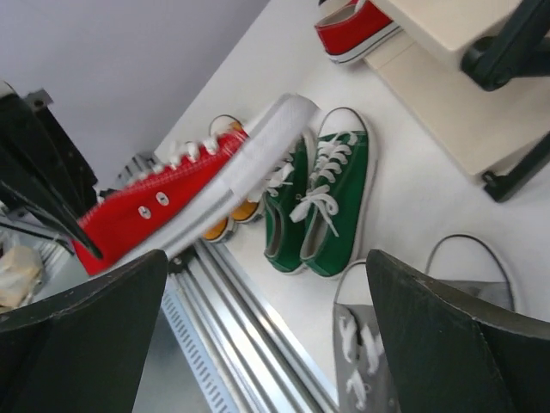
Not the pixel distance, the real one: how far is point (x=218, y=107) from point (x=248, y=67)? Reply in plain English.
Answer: It's about 111 mm.
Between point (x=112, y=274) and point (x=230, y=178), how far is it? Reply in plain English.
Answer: About 140 mm, straight-line.
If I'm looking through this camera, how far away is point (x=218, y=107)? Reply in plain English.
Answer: Roughly 750 mm from the viewpoint.
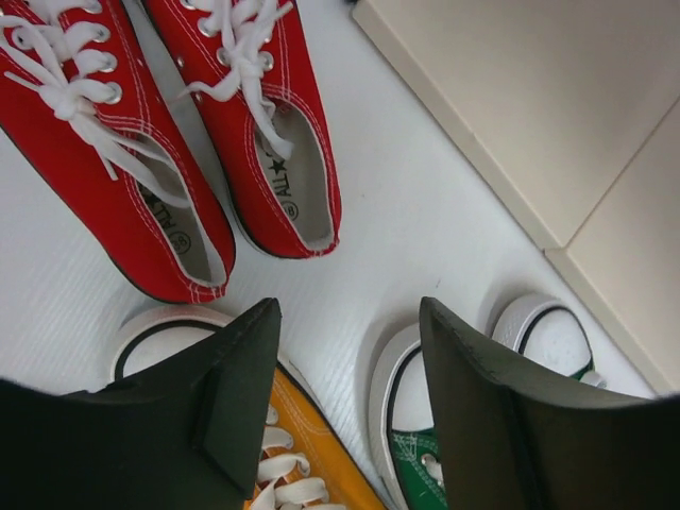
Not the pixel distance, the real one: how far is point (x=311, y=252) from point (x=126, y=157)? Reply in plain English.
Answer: It's about 100 mm.
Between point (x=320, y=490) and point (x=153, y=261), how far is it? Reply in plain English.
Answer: About 143 mm, straight-line.
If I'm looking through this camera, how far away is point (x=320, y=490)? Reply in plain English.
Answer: Roughly 212 mm from the viewpoint.
